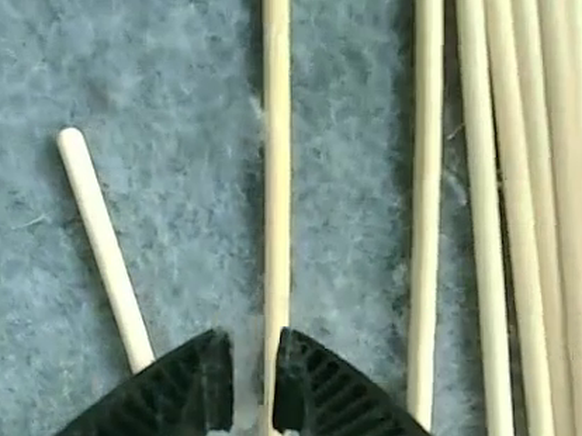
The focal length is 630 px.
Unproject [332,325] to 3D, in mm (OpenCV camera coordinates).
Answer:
(10, 25, 149)

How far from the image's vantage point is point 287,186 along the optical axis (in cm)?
14.1

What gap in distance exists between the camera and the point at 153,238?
14.3 centimetres

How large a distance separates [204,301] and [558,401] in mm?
87

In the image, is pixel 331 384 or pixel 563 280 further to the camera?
pixel 563 280

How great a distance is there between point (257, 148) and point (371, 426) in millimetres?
68

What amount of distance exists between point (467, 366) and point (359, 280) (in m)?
0.03

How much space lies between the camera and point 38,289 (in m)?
0.14

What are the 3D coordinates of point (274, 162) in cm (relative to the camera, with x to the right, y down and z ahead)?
(-0.4, -1.2, 14.0)

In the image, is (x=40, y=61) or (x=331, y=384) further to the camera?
(x=40, y=61)

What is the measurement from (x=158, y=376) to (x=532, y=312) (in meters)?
0.09

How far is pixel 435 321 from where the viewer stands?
151 mm

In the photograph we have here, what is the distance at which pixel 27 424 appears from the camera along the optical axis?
0.490 feet

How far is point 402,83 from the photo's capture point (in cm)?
14.2

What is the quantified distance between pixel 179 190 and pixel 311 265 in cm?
3.5

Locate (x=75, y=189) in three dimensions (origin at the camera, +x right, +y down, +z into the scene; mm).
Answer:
(-47, -6, 137)

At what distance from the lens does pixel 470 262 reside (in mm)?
149

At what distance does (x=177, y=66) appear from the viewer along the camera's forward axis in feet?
0.45

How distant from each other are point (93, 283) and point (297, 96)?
63 millimetres

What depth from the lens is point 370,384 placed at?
0.11 meters

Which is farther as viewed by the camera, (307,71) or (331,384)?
(307,71)
